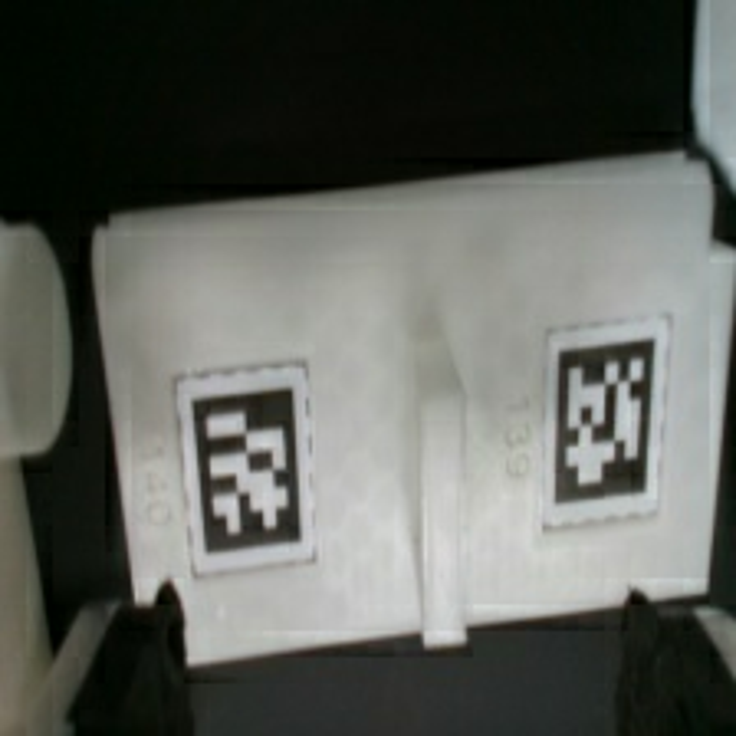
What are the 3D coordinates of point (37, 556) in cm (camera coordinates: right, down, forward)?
(-7.8, 2.6, 12.2)

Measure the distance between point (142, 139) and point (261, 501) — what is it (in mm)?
48

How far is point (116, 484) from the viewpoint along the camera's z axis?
0.392 ft

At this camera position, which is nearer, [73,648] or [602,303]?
[73,648]

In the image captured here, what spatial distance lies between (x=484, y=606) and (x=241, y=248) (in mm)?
69

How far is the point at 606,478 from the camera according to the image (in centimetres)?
11.4

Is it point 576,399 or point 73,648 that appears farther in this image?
point 576,399

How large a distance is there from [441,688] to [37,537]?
0.100m

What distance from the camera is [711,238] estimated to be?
0.353 ft

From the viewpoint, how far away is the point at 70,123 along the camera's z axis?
105 millimetres

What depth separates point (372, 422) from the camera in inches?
4.27

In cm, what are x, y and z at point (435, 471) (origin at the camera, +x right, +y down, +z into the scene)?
(1.1, 1.1, 9.2)

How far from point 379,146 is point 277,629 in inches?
2.51

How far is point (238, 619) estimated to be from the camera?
115 mm

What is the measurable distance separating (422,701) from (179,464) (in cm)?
7.2

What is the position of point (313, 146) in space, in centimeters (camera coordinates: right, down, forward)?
(-1.2, -2.5, 10.9)

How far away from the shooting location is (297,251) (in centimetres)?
10.2

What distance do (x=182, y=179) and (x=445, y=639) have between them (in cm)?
7.4

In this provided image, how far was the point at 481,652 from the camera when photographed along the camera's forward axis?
0.444ft

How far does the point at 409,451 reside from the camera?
0.110 m
